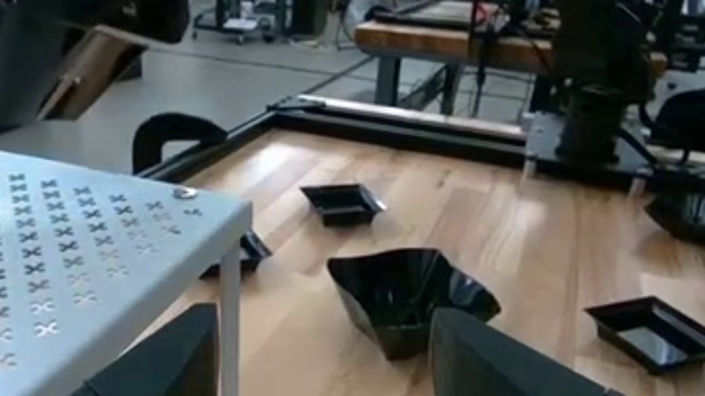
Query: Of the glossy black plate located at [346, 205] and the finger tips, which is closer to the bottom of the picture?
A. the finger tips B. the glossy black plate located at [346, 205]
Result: A
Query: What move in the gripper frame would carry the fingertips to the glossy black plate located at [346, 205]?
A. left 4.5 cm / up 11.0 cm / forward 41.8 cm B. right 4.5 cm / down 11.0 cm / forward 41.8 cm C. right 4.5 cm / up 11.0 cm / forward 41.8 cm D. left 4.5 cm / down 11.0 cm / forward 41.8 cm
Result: B
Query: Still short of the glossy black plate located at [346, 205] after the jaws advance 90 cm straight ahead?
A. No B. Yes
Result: A
